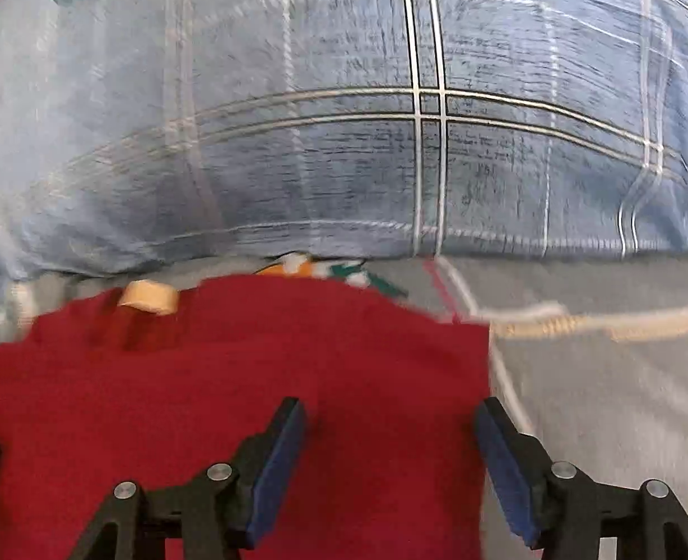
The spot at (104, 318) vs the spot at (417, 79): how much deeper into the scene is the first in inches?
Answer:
1.4 inches
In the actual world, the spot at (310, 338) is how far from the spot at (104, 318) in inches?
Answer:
6.6 inches
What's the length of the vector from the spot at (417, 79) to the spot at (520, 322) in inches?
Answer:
5.9 inches
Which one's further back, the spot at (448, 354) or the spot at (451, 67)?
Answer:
the spot at (451, 67)
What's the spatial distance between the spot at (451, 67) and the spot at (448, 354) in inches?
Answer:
6.2 inches
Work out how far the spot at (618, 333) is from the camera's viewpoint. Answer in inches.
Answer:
5.7 inches
